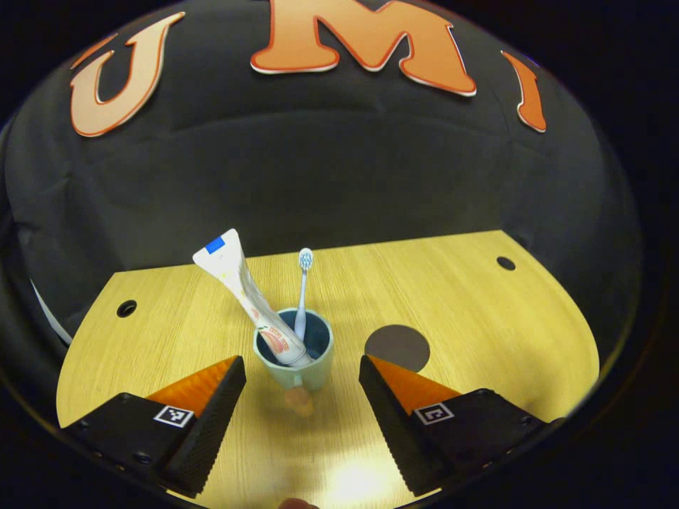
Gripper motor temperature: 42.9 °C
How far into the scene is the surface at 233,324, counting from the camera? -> 13.6 in
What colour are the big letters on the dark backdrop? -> Orange
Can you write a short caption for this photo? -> A two-fingered gripper faces a cup holding a toothbrush and a tube on a wooden table.
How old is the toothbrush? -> Can't tell from the photo
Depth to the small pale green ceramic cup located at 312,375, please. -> 8.2 in
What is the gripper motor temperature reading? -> The gripper motor temperature reads 42.9 °C.
